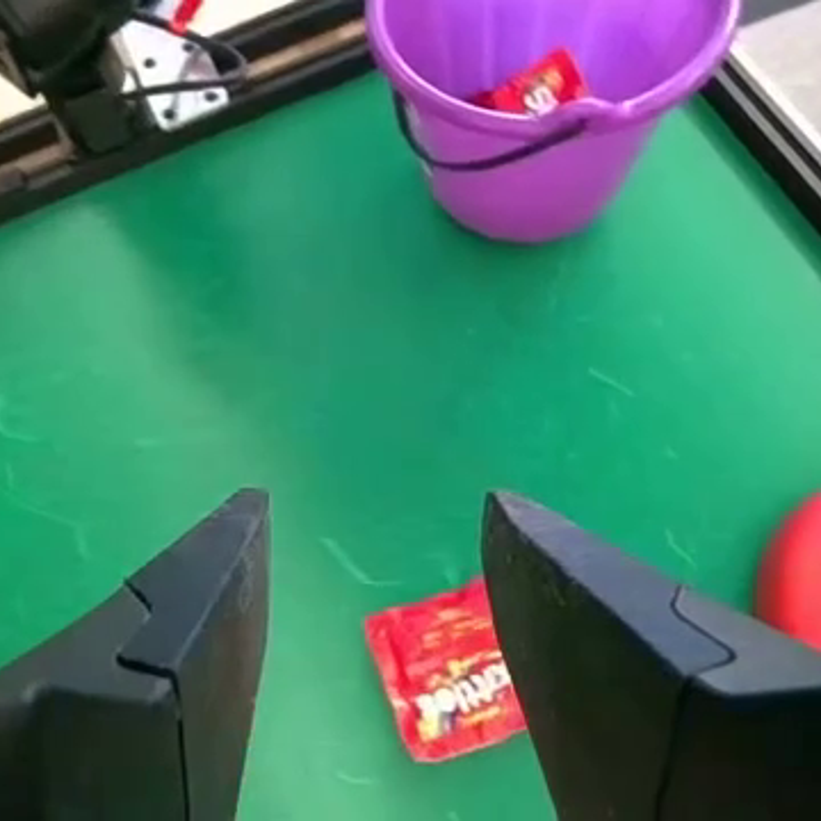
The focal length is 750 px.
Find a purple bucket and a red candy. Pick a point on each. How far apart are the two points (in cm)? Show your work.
Purple bucket: at (530, 192), depth ≈ 37.3 cm
Red candy: at (448, 671), depth ≈ 34.8 cm
Offset across the image ≈ 23.7 cm
Depth offset = 37.3 - 34.8 = 2.5 cm
Straight-line distance = √(offset across the image² + depth offset²) = √(23.7² + 2.5²) = 23.8 cm
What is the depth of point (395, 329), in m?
0.44
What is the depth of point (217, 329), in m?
0.45
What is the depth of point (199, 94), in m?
0.50
